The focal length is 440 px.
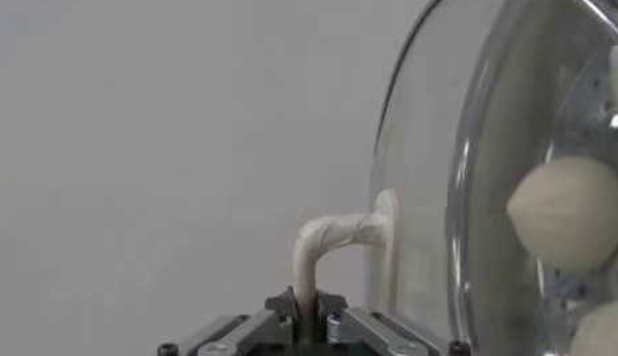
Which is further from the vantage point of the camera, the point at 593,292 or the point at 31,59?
the point at 31,59

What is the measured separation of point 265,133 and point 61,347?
1.168 ft

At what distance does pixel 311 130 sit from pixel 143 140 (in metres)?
0.202

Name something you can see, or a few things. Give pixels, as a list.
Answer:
- handle (327, 239)
- glass cover (437, 151)

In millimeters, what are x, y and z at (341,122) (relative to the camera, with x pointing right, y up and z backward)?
(39, 66, -543)

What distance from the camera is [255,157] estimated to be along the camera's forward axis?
0.532 metres

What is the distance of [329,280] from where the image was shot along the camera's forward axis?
53.8cm

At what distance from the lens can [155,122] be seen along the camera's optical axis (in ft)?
1.714

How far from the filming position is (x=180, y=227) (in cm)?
52.0

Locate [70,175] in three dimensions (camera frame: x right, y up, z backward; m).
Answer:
(-0.287, 0.003, -0.511)

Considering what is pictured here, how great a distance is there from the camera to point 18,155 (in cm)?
50.5

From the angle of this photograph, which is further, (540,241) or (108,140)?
(108,140)

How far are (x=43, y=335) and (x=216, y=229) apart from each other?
24.5cm

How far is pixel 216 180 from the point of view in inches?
20.73

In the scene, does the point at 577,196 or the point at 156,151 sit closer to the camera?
the point at 577,196

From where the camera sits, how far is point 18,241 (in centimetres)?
50.2

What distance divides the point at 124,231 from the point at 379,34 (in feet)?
1.280

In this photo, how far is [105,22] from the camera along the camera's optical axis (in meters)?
0.520
